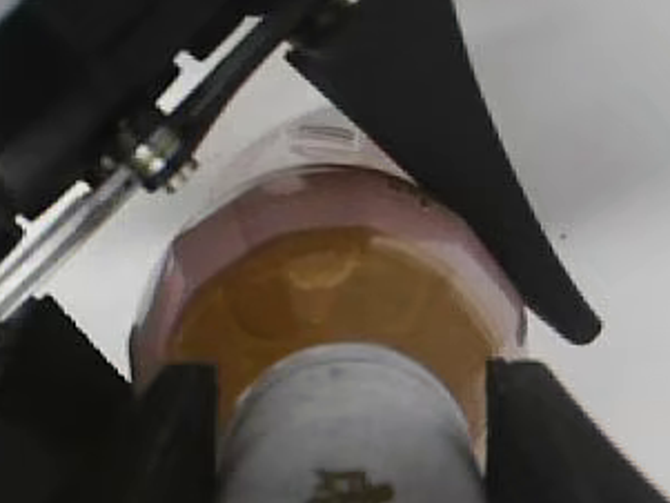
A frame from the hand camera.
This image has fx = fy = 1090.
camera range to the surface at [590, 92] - 32.7cm
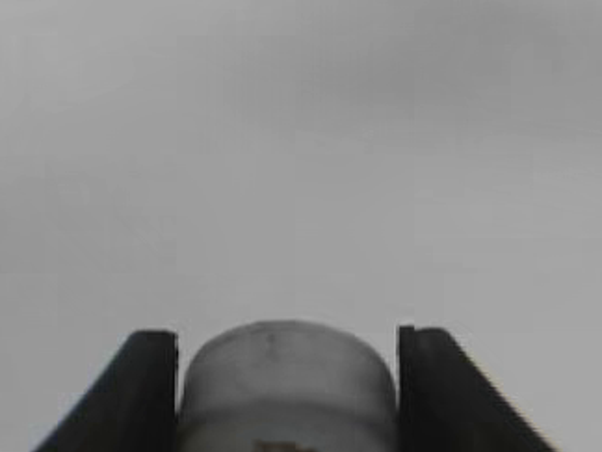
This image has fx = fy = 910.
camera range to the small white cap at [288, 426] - 10.9cm
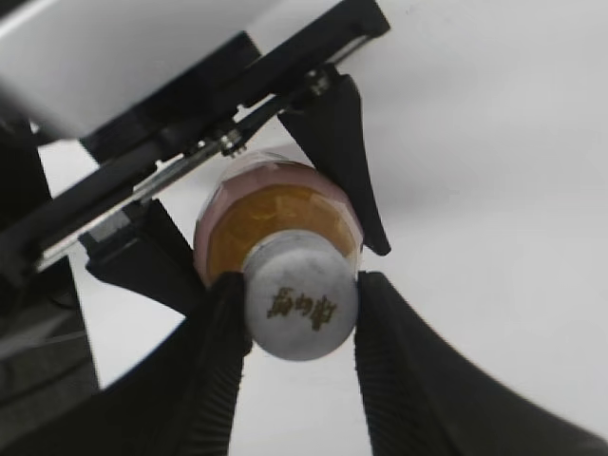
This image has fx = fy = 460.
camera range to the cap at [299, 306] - 11.5cm
